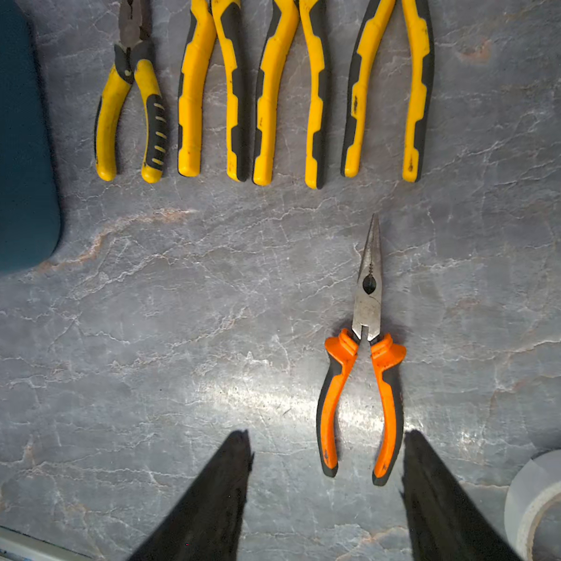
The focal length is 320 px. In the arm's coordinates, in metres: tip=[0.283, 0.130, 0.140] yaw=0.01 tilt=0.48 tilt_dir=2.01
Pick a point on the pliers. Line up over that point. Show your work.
Pliers: at (342, 345)
Going straight down, the gripper lands at: (360, 350)
Error right in the picture ≈ -0.011 m
Error up in the picture ≈ 0.003 m
Picture right, in the arm's axes = (cos(yaw), sin(yaw)) = (cos(0.01), sin(0.01)) = (1.000, 0.010)
Picture up, in the arm's axes = (-sin(yaw), cos(yaw)) = (-0.010, 1.000)
Move = error right × picture right + error up × picture up = -0.011 × (1.000, 0.010) + 0.003 × (-0.010, 1.000) = (-0.011, 0.003) m
New position = tip + move = (0.283, 0.130) + (-0.011, 0.003) = (0.272, 0.133) m
Distance to move = √((-0.011)² + 0.003²) = 0.011 m
Lined up to begin with (within 0.02 m)? 0.011 < 0.02, so yes
